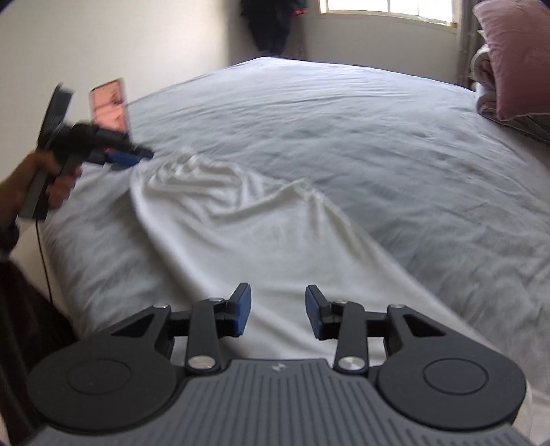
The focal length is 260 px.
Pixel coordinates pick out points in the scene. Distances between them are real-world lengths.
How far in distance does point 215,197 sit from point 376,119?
42.1cm

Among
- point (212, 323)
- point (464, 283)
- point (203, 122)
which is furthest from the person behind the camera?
point (203, 122)

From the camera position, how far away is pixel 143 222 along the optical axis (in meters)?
0.284

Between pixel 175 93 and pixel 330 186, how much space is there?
3.281ft

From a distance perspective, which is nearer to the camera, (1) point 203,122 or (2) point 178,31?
(1) point 203,122

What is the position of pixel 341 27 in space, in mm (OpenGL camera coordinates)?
(618, 1948, -1858)

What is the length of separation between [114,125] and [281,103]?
17.05 inches

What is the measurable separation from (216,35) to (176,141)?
6.728 ft

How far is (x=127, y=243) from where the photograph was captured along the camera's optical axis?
0.272m

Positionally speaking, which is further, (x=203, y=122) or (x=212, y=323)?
(x=203, y=122)

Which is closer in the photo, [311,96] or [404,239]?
[404,239]

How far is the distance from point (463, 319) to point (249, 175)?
1.028 feet

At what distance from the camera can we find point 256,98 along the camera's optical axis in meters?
0.709

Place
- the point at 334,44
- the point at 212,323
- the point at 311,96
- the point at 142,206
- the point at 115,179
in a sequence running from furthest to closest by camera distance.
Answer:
the point at 334,44
the point at 311,96
the point at 115,179
the point at 142,206
the point at 212,323

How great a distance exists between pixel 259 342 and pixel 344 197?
7.94 inches

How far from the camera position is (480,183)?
0.315 metres

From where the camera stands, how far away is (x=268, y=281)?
222mm

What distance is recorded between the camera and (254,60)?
1538mm

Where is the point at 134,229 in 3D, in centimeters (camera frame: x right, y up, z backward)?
(-18.3, -0.1, -29.0)

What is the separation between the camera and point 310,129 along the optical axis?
485 mm

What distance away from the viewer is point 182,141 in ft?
1.641

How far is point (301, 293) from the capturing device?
21.0 cm

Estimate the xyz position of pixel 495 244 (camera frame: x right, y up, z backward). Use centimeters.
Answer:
(26.1, -1.9, -22.4)
